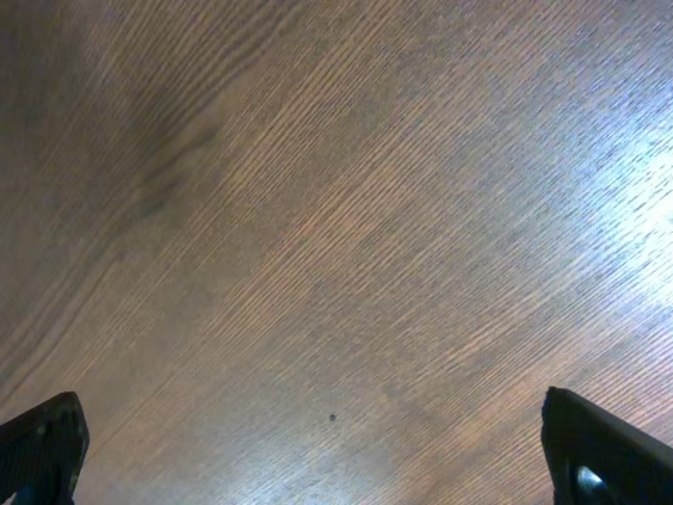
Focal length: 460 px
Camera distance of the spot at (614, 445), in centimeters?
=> That's 7.4 centimeters.
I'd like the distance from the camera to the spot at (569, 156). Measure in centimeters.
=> Maybe 22.5 centimeters.
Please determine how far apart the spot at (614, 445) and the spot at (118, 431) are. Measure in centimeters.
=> I'd say 32.8 centimeters.
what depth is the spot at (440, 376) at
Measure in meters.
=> The camera is 0.270 meters from the spot at (440, 376).
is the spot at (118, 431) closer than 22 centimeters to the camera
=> no
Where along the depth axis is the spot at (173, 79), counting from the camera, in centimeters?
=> The depth is 23.4 centimeters.
